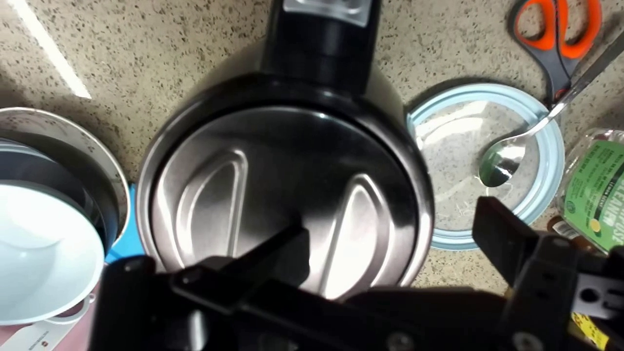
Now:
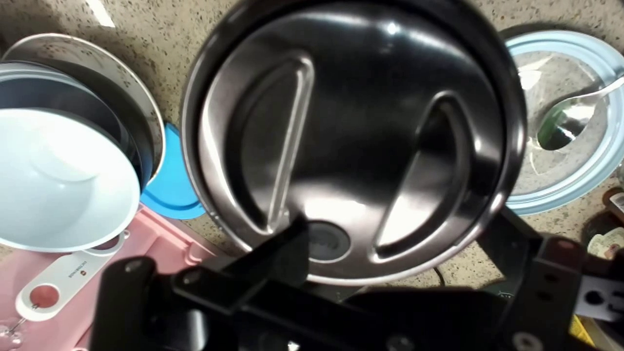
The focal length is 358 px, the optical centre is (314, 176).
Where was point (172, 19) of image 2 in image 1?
[134, 88]
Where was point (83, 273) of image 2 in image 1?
[44, 344]
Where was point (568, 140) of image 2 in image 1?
[506, 178]
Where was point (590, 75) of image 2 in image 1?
[516, 119]
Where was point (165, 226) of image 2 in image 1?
hidden
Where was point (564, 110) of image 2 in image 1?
[498, 152]
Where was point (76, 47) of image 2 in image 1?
[40, 118]
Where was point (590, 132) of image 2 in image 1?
[525, 168]
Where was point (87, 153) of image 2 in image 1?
[50, 219]
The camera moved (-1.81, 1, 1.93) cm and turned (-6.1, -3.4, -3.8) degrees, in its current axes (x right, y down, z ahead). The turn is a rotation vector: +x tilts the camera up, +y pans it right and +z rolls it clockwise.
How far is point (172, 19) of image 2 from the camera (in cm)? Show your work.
Match in image 1: (134, 88)
Lens distortion: small
With the camera's turn undone = (134, 88) rotated by (6.1, 3.4, 3.8) degrees = (162, 38)
Shift in y = 38 − 19 = 19 px
Pixels from centre = 38 − 176 = -138 px
Depth = (focal length × move down − pixels from centre × move ahead) ÷ shift = (358 × 1 − (-138) × 1.93) ÷ 19 = (358 − (-266.34)) ÷ 19 = 624.34 ÷ 19 = 32.9 cm
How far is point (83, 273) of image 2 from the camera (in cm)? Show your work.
Match in image 1: (44, 344)
Lens distortion: small
With the camera's turn undone = (44, 344) rotated by (6.1, 3.4, 3.8) degrees = (77, 278)
Shift in x = 77 − 83 = -6 px, too small to triangulate
Depth by eye ≈ 34.3 cm
